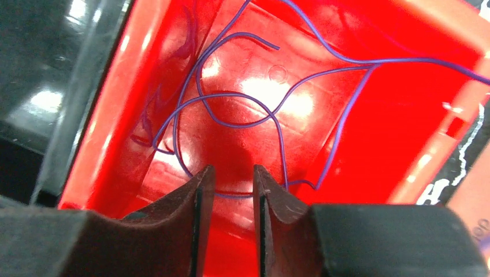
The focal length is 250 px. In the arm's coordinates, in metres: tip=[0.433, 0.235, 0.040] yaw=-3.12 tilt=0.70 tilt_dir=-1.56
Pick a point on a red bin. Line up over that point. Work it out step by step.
Red bin: pixel (404, 115)
Going straight down, the gripper lands at: (232, 162)
Error right in the picture ~ 0.078 m
Error up in the picture ~ 0.035 m
Picture right, in the arm's axes = (cos(yaw), sin(yaw)) = (cos(-3.12), sin(-3.12)) = (-1.000, -0.022)
Picture up, in the arm's axes = (-sin(yaw), cos(yaw)) = (0.022, -1.000)
Move = error right * picture right + error up * picture up = 0.078 * (-1.000, -0.022) + 0.035 * (0.022, -1.000) = (-0.077, -0.037) m
Target = tip + move = (0.433, 0.235) + (-0.077, -0.037) = (0.356, 0.198) m
Distance to move = sqrt((-0.077)**2 + (-0.037)**2) = 0.085 m
Lined up to begin with (within 0.02 m)? 0.085 >= 0.02, so no
